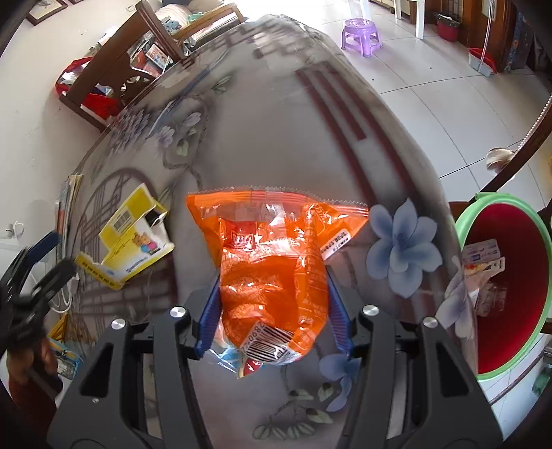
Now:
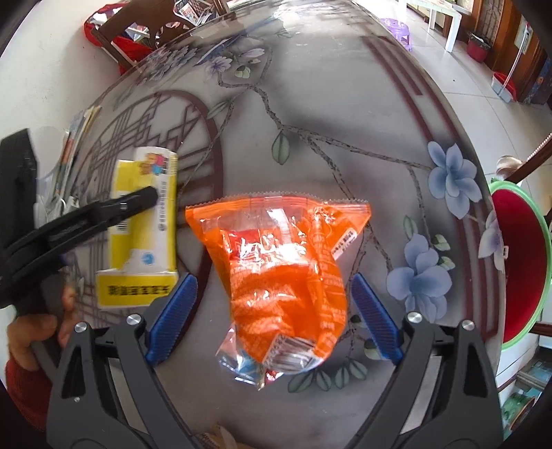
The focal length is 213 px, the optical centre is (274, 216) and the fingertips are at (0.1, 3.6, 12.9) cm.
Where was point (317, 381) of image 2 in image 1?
[274, 434]
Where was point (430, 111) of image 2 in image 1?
[375, 161]
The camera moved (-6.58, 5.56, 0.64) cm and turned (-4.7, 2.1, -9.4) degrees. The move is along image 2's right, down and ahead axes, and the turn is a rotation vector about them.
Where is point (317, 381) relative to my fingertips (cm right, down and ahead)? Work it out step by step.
Match in image 1: (274, 434)
Lens distortion: too large to triangulate
Estimated depth ~ 11.8 cm
Right of the camera ~ 3.1 cm
Down from the camera ~ 12.0 cm
From the fingertips = (right, down, depth) - fingertips = (3.1, 12.0, 11.8) - (0.1, 3.6, 12.9) = (3.0, 8.4, -1.1) cm
Between the fingers? no
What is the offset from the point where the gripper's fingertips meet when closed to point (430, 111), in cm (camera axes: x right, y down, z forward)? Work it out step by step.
Match in image 1: (375, 161)
Lens distortion: too large to triangulate
Estimated depth ~ 14.0 cm
Right of the camera ~ 14.5 cm
Down from the camera ~ -9.7 cm
From the fingertips = (right, down, depth) - fingertips = (14.5, -9.7, 14.0) - (0.1, 3.6, 12.9) = (14.4, -13.3, 1.1) cm
Between the fingers? no
